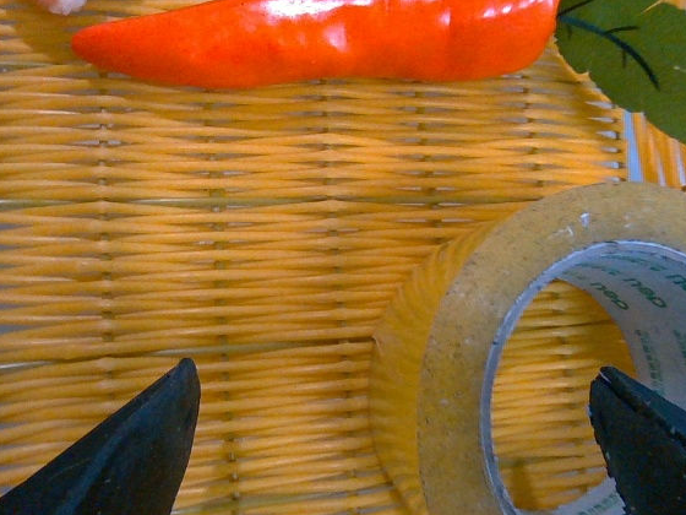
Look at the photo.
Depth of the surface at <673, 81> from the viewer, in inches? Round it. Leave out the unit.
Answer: 6
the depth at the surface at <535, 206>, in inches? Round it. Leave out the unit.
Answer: 4
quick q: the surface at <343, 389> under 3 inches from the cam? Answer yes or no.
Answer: no
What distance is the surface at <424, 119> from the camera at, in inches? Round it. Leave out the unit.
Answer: 6
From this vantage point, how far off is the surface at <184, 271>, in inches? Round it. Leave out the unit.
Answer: 6
